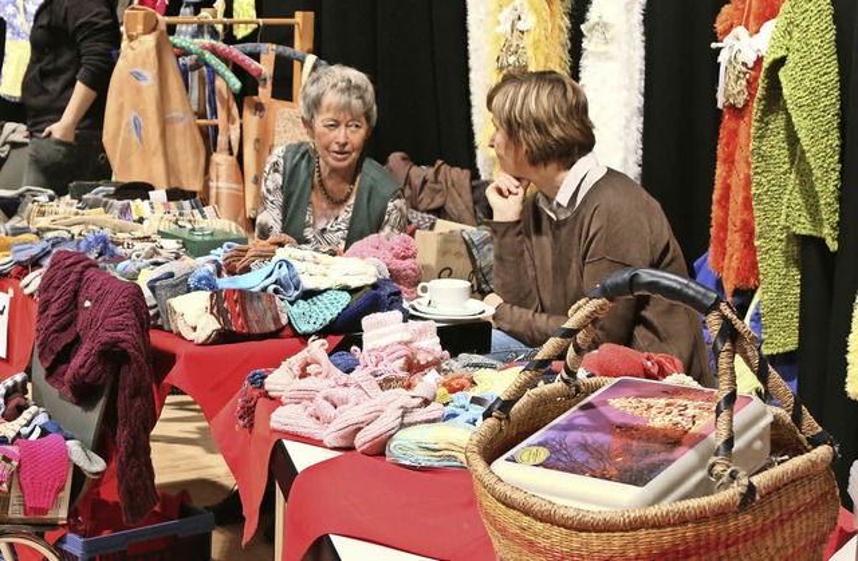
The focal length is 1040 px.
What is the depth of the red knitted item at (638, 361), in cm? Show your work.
Endpoints: (583, 359), (684, 368)
Actual span ≈ 16.9 cm
Apparent span = √((684 - 583)² + (368 - 359)²) = 101 px
Depth = focal length × actual span / apparent span = 1040 × 16.9 / 101 = 174.0 cm
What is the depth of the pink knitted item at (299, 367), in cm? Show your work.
Endpoints: (264, 389), (328, 346)
Actual span ≈ 14.2 cm
Apparent span = √((328 - 264)² + (389 - 346)²) = 77 px
Depth = focal length × actual span / apparent span = 1040 × 14.2 / 77 = 191.8 cm
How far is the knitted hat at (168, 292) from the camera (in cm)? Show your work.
Endpoints: (169, 277), (169, 330)
Actual span ≈ 12.6 cm
Apparent span = 330 - 277 = 53 px
Depth = focal length × actual span / apparent span = 1040 × 12.6 / 53 = 247.2 cm
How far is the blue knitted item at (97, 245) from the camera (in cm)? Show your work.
Endpoints: (78, 246), (117, 246)
Actual span ≈ 10.8 cm
Apparent span = 117 - 78 = 39 px
Depth = focal length × actual span / apparent span = 1040 × 10.8 / 39 = 288.0 cm
